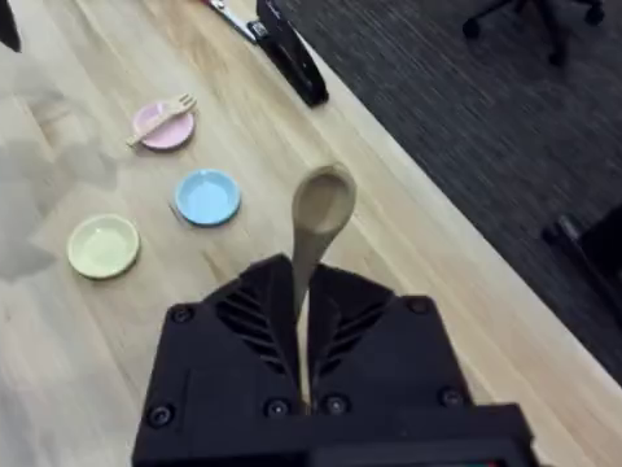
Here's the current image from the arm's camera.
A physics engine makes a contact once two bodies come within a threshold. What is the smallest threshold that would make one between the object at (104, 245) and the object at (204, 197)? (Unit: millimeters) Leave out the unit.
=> 56
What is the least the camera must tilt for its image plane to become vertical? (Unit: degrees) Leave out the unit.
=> 63
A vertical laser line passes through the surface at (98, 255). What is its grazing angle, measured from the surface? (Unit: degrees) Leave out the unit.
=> 86
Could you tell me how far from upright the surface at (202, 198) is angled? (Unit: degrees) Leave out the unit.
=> 88
